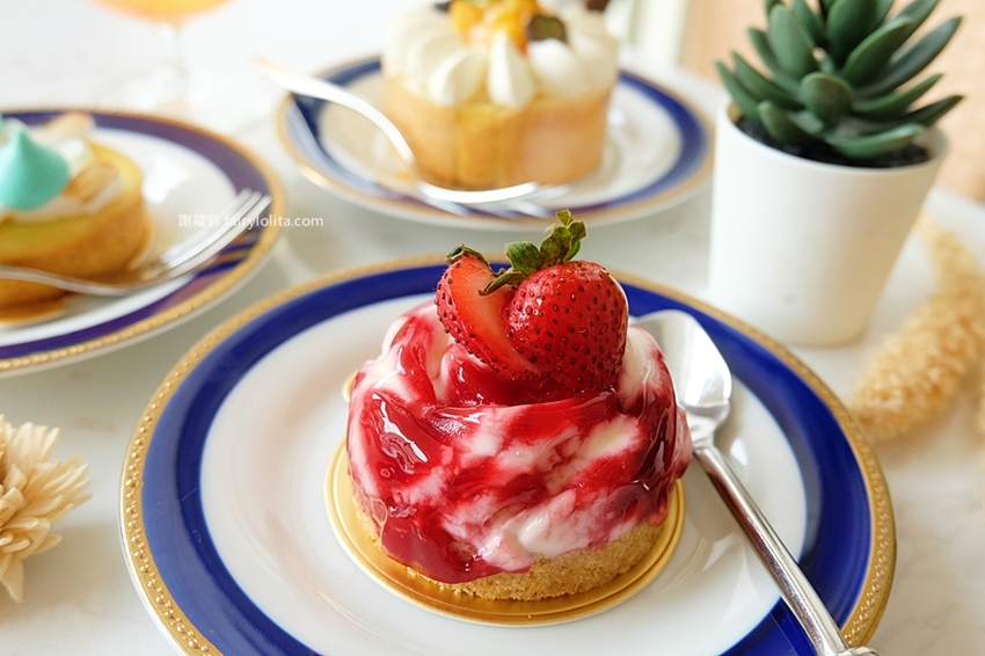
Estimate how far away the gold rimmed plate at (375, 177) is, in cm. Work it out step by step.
Endpoints: (279, 136), (712, 158)
Actual size ≈ 19.0 cm
Apparent size = sqrt((712 - 279)^2 + (158 - 136)^2) = 434 px
Focal length ≈ 900 px
Depth = focal length * actual size / apparent size = 900 * 19.0 / 434 = 39.4 cm
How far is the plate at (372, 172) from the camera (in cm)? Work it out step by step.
Endpoints: (279, 134), (710, 159)
Actual size ≈ 19.0 cm
Apparent size = sqrt((710 - 279)^2 + (159 - 134)^2) = 432 px
Depth = focal length * actual size / apparent size = 900 * 19.0 / 432 = 39.6 cm
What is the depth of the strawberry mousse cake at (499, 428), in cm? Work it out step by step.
Endpoints: (565, 210), (565, 595)
Actual size ≈ 8.9 cm
Apparent size = 595 - 210 = 385 px
Depth = focal length * actual size / apparent size = 900 * 8.9 / 385 = 20.8 cm
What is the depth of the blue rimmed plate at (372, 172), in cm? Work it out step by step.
Endpoints: (279, 134), (710, 159)
Actual size ≈ 19.0 cm
Apparent size = sqrt((710 - 279)^2 + (159 - 134)^2) = 432 px
Depth = focal length * actual size / apparent size = 900 * 19.0 / 432 = 39.6 cm
